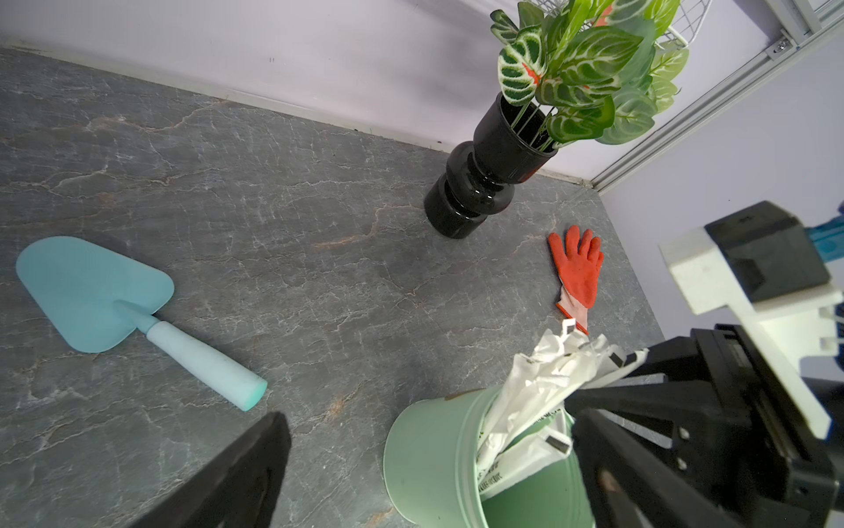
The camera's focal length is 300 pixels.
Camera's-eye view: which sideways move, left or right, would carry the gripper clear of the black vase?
left
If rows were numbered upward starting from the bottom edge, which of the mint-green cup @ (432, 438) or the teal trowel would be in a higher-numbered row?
the teal trowel
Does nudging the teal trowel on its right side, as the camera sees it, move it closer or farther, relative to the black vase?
farther
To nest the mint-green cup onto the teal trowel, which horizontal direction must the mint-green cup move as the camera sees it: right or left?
left
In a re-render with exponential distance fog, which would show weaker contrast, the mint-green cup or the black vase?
the black vase
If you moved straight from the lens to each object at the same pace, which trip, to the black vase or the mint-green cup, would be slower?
the black vase
